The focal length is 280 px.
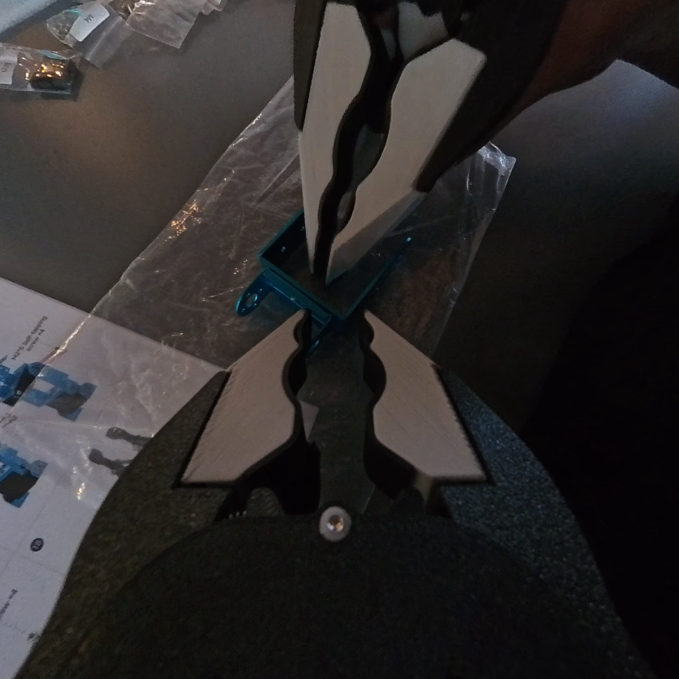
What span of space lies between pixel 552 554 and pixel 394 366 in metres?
0.06

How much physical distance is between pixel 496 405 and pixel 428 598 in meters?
0.13

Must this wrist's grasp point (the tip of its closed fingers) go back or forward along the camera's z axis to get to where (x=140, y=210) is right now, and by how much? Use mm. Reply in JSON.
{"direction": "forward", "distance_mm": 23}

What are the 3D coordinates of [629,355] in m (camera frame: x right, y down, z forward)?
(0.143, 0.008, 0.140)

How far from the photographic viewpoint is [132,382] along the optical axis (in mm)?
149

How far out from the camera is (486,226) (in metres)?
0.19

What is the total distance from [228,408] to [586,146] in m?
0.29

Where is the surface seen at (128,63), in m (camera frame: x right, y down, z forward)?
(-0.153, -0.200, 0.207)

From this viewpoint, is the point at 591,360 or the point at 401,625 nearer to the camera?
the point at 401,625

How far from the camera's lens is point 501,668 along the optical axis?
37 millimetres

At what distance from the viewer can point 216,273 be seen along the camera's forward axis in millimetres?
168

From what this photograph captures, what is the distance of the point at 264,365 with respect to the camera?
0.10m

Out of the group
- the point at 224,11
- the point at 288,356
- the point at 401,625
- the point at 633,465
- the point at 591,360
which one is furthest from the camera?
the point at 224,11

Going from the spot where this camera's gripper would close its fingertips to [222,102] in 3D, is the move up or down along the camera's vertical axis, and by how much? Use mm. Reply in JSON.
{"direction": "up", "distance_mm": 154}

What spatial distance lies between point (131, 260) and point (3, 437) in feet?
0.35

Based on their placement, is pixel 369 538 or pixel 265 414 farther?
pixel 265 414

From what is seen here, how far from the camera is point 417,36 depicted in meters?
0.11

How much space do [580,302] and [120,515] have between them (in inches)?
9.15

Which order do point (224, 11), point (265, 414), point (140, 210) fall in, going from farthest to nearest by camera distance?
point (224, 11) → point (140, 210) → point (265, 414)

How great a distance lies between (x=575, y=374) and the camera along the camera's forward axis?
0.515 feet

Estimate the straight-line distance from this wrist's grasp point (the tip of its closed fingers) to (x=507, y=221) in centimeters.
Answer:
13.3

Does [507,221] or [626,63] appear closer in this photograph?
[507,221]

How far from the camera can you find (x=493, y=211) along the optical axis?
0.19 meters

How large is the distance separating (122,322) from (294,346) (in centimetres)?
11.6

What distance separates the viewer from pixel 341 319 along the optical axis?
0.14 m

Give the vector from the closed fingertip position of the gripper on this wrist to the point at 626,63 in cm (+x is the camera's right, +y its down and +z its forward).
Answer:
(23.8, -21.5, 8.4)

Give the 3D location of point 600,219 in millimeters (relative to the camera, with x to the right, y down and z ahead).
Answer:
(176, -81, 192)
